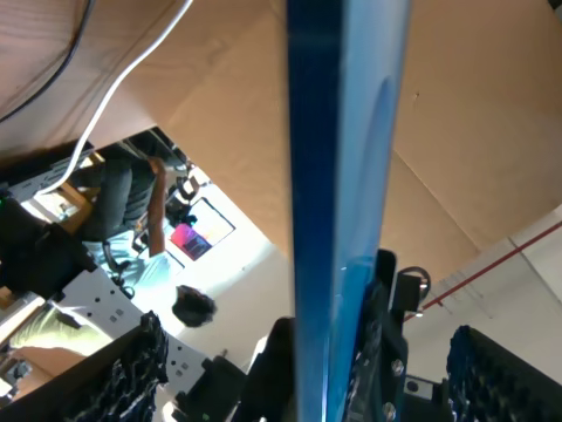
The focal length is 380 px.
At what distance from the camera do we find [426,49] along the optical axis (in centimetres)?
80.0

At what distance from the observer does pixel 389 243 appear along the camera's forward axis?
96.0cm

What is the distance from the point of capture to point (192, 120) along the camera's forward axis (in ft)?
3.24

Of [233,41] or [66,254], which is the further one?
[233,41]

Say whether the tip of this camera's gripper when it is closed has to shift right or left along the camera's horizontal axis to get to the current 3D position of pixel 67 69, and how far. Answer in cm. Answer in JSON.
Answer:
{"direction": "left", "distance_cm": 24.0}

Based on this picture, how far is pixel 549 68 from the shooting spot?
2.446 feet

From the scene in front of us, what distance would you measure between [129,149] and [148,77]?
1266 millimetres

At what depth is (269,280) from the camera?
390.6 cm

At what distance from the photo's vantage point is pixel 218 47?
0.81 metres

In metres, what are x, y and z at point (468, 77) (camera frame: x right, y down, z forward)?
(0.407, -0.288, 0.793)

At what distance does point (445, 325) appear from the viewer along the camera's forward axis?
10.669 feet

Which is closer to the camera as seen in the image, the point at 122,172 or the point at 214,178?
the point at 214,178

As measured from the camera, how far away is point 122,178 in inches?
70.30

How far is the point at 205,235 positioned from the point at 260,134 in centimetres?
222.3

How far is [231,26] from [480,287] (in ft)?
10.65

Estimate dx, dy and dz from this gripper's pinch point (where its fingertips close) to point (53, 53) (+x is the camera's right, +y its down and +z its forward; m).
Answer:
(-0.230, -0.189, 0.295)

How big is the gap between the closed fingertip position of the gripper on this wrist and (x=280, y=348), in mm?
118

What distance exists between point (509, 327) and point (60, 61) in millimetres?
3304

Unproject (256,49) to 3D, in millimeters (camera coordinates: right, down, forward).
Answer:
(-55, -374, 889)

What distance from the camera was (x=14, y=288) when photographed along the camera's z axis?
0.47 m

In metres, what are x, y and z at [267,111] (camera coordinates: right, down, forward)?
(-0.032, -0.240, 0.932)

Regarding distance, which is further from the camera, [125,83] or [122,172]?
[122,172]

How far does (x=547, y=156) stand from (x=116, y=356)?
961 millimetres

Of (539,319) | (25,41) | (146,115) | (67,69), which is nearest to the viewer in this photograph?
(25,41)

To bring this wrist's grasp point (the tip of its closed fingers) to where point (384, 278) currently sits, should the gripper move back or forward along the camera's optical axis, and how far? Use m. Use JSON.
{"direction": "forward", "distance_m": 0.135}

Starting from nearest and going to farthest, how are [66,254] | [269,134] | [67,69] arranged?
[67,69] < [66,254] < [269,134]

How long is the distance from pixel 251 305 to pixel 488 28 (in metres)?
3.63
